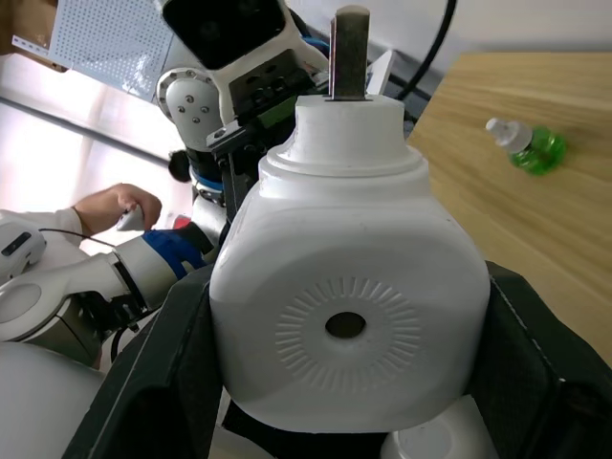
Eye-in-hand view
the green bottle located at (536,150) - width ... 41 millimetres
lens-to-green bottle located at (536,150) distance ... 366 millimetres
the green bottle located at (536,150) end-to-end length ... 80 millimetres
